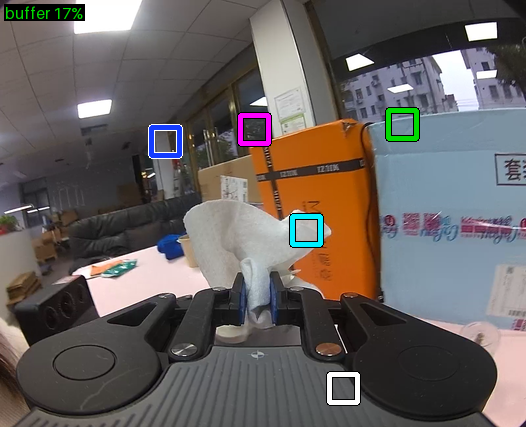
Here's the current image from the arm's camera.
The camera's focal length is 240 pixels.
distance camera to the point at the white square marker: 0.04 metres
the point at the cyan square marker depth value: 0.14 metres
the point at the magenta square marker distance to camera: 3.25 metres
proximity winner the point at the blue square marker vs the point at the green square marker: The point at the green square marker
